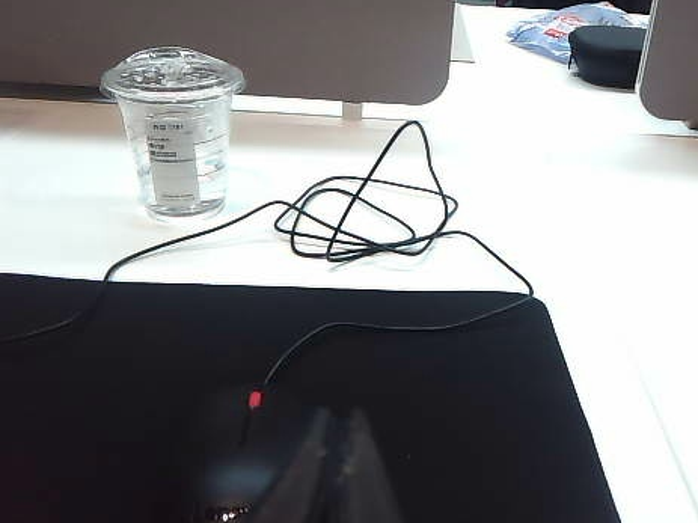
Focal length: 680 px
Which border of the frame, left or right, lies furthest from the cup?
right
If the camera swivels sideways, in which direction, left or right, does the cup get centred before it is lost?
left
